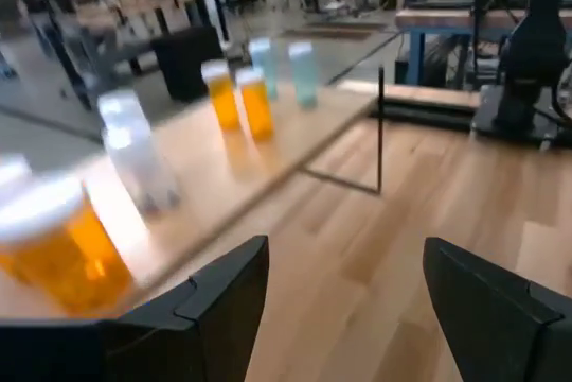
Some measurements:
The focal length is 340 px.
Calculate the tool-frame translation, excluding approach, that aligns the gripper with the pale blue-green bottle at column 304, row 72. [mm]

32mm left / 51mm up.

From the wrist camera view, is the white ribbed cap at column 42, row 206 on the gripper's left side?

Yes.

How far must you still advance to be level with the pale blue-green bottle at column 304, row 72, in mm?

334mm.

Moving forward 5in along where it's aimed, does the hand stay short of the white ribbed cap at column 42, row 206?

No.

